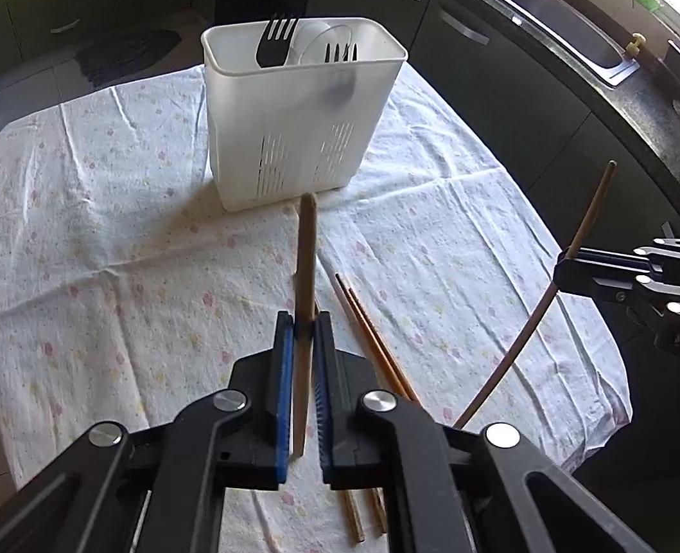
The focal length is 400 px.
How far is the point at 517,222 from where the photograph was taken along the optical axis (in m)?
0.429

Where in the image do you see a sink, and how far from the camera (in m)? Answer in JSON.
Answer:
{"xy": [562, 19], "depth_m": 0.782}

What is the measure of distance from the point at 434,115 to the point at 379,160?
133mm

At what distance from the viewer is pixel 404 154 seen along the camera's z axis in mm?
435

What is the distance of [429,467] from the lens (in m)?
0.067

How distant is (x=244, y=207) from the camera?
1.137ft

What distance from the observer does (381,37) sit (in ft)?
0.896

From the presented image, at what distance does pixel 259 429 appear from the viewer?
0.078 m

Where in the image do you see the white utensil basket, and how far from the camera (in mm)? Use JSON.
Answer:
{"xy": [298, 148], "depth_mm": 302}

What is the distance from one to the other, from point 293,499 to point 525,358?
24.6cm

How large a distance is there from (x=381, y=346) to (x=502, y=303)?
141 mm

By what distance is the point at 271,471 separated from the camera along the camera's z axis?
2.76 inches

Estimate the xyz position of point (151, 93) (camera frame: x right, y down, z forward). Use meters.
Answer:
(-0.220, -0.211, 0.389)

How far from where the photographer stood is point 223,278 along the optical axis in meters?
0.318

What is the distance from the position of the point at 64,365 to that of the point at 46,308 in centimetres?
5.3

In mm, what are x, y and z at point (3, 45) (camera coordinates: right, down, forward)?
(-1417, -937, 991)

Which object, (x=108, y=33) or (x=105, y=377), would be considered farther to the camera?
(x=108, y=33)

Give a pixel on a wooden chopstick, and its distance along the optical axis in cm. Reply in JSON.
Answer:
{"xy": [305, 257], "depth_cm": 13.3}

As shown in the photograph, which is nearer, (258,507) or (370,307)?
(258,507)

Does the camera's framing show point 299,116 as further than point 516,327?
No
